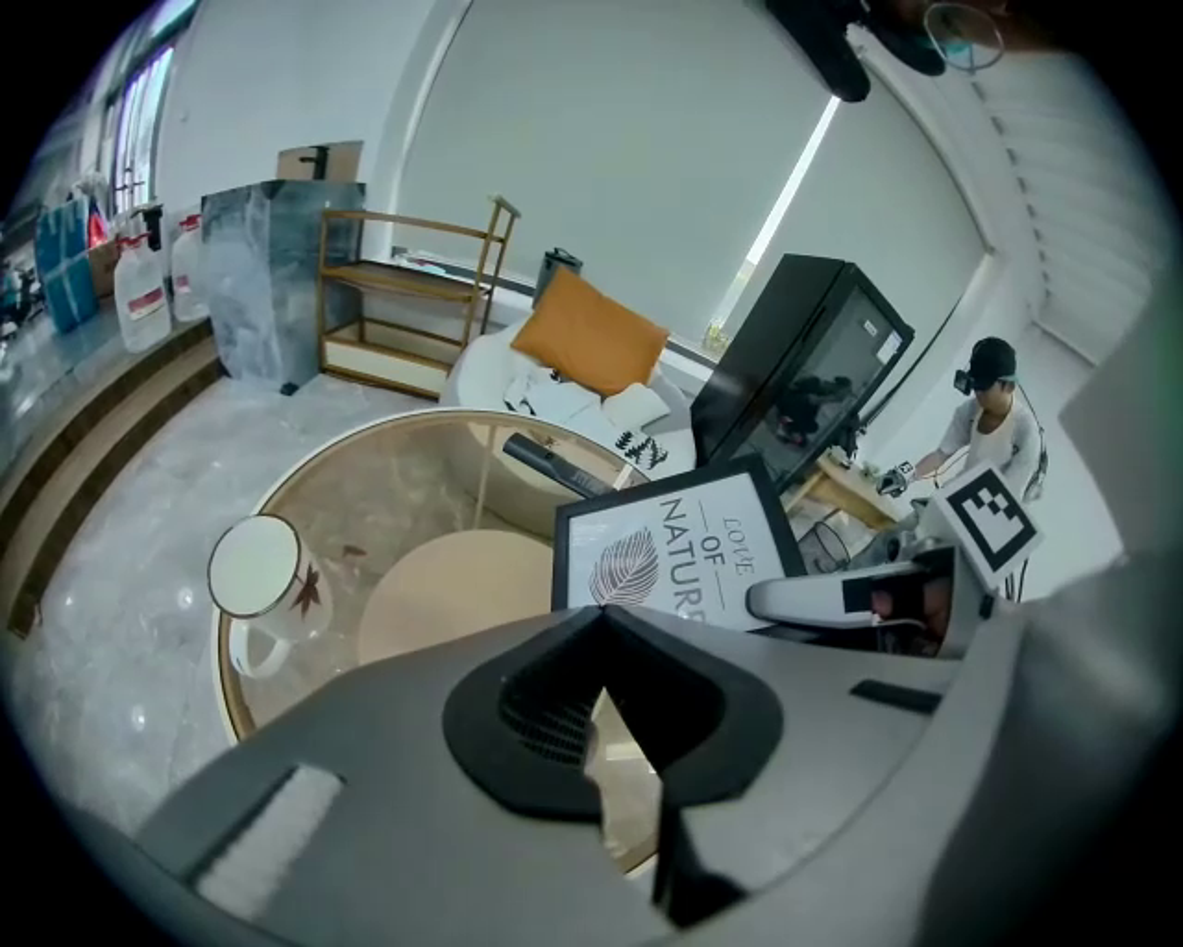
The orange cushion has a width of 508 millimetres.
